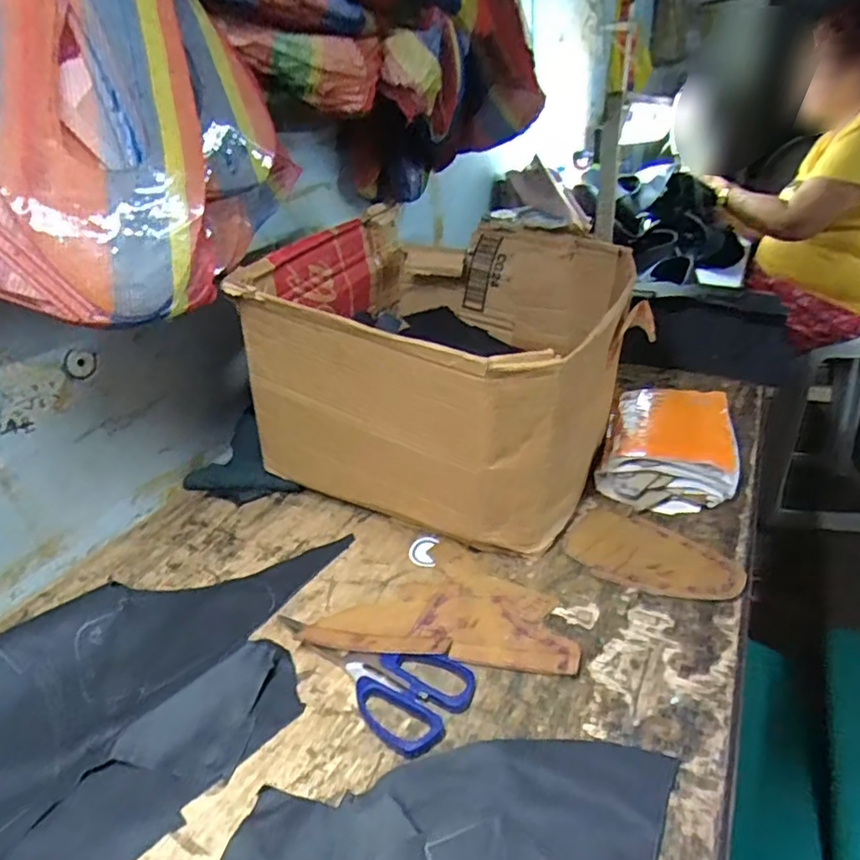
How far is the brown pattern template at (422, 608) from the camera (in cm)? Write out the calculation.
Opposite edges: (296, 631), (580, 665)
Actual size ≈ 26.1 cm
Size in the image = √((580 - 296)² + (665 - 631)²) = 286 px
Focal length ≈ 610 px
Distance = focal length × actual size / size in the image = 610 × 26.1 / 286 = 55.7 cm
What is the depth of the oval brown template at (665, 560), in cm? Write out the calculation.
Opposite edges: (566, 531), (744, 588)
Actual size ≈ 18.4 cm
Size in the image = √((744 - 566)² + (588 - 531)²) = 187 px
Distance = focal length × actual size / size in the image = 610 × 18.4 / 187 = 60.0 cm
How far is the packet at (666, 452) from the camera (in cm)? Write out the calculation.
Opposite edges: (594, 472), (739, 472)
Actual size ≈ 17.4 cm
Size in the image = 739 - 594 = 145 px
Distance = focal length × actual size / size in the image = 610 × 17.4 / 145 = 73.2 cm
